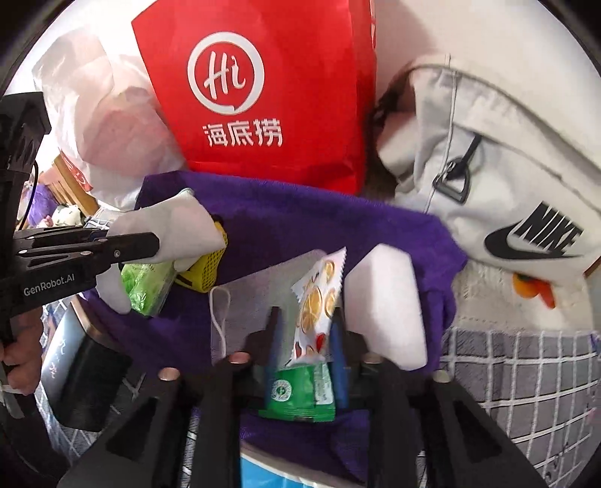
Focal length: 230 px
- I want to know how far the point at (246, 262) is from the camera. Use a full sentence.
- The point at (246, 262) lies at roughly 21.3 centimetres from the camera.
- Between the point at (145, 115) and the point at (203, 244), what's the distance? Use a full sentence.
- The distance of the point at (145, 115) from the point at (203, 244) is about 25.0 centimetres.
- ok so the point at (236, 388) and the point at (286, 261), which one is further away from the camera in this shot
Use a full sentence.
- From the camera's viewpoint, the farther of the point at (236, 388) and the point at (286, 261) is the point at (286, 261).
